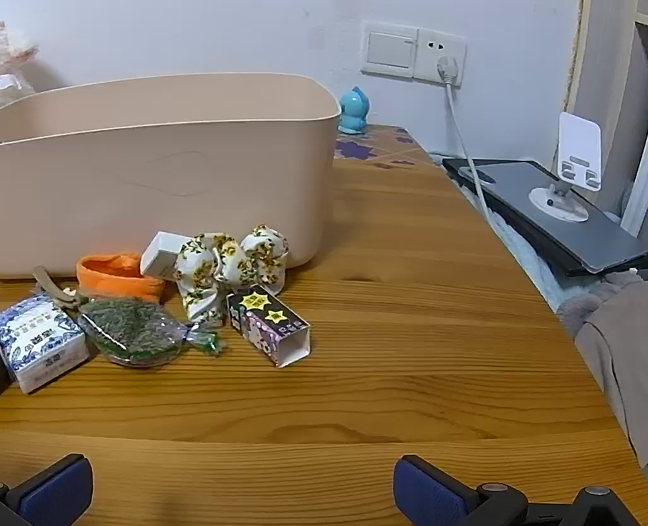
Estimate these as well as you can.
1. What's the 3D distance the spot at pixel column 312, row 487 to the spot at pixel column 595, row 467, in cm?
16.8
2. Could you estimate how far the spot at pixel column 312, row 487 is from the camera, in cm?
20.0
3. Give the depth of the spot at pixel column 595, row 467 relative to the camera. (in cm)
22.3
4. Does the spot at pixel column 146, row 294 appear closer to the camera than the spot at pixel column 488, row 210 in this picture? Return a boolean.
True
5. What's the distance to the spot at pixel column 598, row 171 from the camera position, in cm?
57.0
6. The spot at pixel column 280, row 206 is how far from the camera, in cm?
30.7
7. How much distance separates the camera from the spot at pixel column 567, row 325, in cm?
48.0
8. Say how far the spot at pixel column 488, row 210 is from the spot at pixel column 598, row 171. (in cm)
17.7
